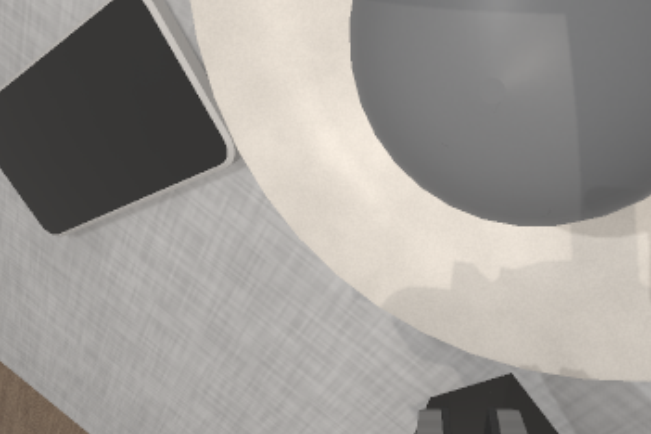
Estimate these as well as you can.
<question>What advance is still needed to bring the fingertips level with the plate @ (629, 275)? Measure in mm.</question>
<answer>46 mm</answer>
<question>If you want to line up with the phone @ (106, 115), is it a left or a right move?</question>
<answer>Left</answer>
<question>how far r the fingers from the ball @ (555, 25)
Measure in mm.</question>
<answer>84 mm</answer>
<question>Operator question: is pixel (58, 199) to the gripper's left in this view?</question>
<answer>Yes</answer>
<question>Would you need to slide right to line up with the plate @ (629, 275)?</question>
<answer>Yes</answer>
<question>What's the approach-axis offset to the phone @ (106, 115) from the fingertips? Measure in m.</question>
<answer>0.125 m</answer>
